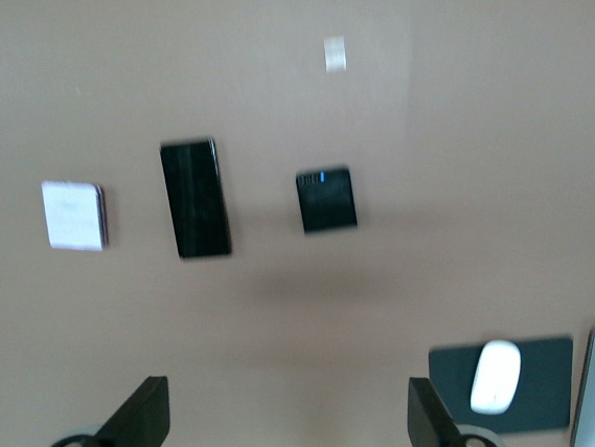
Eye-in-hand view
What depth would a depth sensor at the camera report for the slab at column 197, row 198 in cm? Number only.
Answer: 53.8
which one closer to camera, the spot at pixel column 47, row 383 or the spot at pixel column 449, row 181?
Answer: spot at pixel column 449, row 181
What's the depth of the spot at pixel column 252, row 67 in this frame in cm? Number only.
Answer: 49.6
distance camera the spot at pixel column 379, row 358
(in cm) Number only.
Answer: 58.7
distance from camera to the spot at pixel column 555, row 17 in cm? Number only.
Answer: 45.6
Estimate the camera's range to the spot at pixel column 310, row 19. (in cm) Number only.
Answer: 47.7
What's the 3D distance the slab at column 197, row 198 to the spot at pixel column 310, row 19 in cm? Number only.
Answer: 25.9
Give me the range from the camera to the spot at pixel column 7, row 59. (in cm) Number only.
Answer: 51.5
